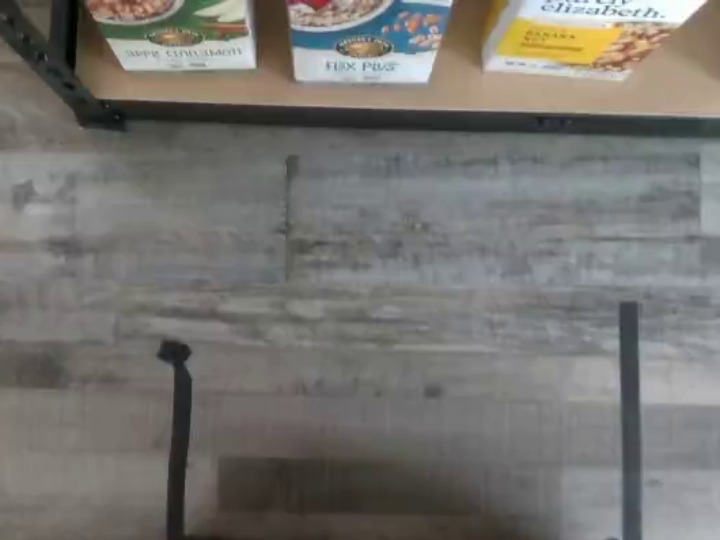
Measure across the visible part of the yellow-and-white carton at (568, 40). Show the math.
Physical size ≈ 14.6 cm
Endpoints: (485, 40), (663, 40)
Apparent size = 663 − 485 = 178 px
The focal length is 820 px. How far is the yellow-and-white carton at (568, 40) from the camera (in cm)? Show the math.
Distance = focal length × physical size ÷ apparent size = 820 × 14.6 ÷ 178 = 67.3 cm
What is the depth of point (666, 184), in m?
0.843
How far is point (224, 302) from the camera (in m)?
0.859
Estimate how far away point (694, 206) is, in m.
0.841
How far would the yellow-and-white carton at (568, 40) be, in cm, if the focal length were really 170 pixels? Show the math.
Distance = focal length × physical size ÷ apparent size = 170 × 14.6 ÷ 178 = 13.9 cm
